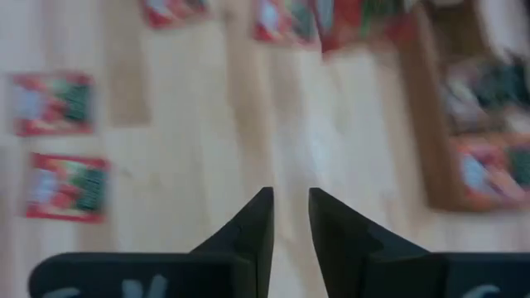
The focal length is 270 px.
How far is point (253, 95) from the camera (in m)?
0.307
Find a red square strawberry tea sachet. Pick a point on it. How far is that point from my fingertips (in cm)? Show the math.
Where the fingertips would meet: pixel (292, 196), depth ≈ 10.9 cm
Red square strawberry tea sachet: pixel (67, 189), depth ≈ 27.2 cm
Forward = object depth - fingertip depth = 27.2 - 10.9 = 16.3 cm
Right of the fingertips ≈ -21.3 cm
Down from the fingertips ≈ 2.0 cm
Straight-line distance = sqrt(forward^2 + right^2 + down^2) = sqrt(16.3^2 + (-21.3)^2 + 2.0^2) = 26.9 cm
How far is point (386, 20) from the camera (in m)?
0.335
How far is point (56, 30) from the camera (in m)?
0.295
